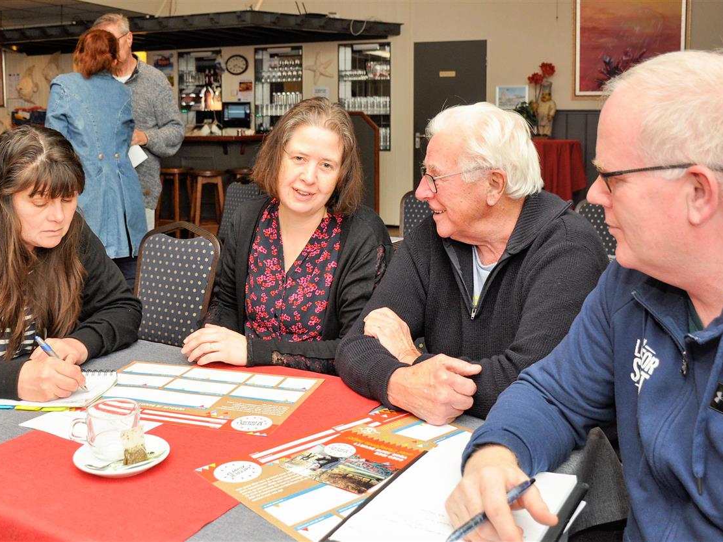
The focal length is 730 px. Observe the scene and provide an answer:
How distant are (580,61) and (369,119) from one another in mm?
2940

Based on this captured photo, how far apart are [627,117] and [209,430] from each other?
3.18 feet

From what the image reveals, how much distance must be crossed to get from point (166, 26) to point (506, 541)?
9.30 meters

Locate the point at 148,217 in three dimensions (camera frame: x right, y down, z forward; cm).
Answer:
(-138, -35, 471)

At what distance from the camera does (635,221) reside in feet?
3.87

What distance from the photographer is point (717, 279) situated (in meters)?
1.15

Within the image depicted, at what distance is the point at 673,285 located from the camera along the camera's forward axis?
1.22m

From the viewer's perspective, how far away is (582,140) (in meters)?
9.35

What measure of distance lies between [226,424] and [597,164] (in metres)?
0.88

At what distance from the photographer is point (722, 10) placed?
9.07 m

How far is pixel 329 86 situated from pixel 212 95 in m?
1.89

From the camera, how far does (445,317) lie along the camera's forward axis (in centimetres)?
208

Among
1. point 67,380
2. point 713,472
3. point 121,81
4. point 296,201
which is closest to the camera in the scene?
point 713,472

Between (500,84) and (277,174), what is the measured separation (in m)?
7.86

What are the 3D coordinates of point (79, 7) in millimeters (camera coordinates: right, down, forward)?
(-4047, -3785, 10459)

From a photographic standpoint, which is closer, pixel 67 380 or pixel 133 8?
pixel 67 380

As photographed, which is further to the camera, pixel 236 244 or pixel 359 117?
pixel 359 117

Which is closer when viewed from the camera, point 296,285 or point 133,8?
point 296,285

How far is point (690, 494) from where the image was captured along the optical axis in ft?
3.81

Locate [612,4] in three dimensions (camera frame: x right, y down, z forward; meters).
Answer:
(3.13, -3.32, 9.21)

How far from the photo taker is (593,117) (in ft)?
30.4

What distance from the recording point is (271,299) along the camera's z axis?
2425 mm

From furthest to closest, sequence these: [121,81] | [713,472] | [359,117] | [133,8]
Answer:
[133,8] → [359,117] → [121,81] → [713,472]
